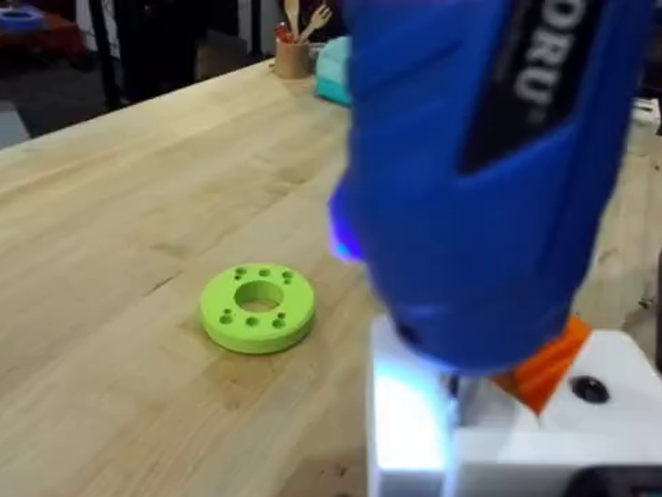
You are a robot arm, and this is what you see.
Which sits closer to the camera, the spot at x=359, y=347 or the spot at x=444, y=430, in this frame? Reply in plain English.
Depth-wise, of the spot at x=359, y=347 and the spot at x=444, y=430, the nearer is the spot at x=444, y=430.
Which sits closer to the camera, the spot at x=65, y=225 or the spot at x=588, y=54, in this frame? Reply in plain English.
Depth-wise, of the spot at x=65, y=225 and the spot at x=588, y=54, the nearer is the spot at x=588, y=54.
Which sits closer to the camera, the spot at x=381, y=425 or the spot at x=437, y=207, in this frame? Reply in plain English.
Depth-wise, of the spot at x=381, y=425 and the spot at x=437, y=207, the nearer is the spot at x=437, y=207.
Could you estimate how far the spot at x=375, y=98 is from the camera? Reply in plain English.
As far as I can tell, the spot at x=375, y=98 is 0.070 m from the camera.
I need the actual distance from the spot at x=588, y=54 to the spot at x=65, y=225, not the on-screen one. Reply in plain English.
The distance from the spot at x=588, y=54 to the spot at x=65, y=225 is 0.490 m.
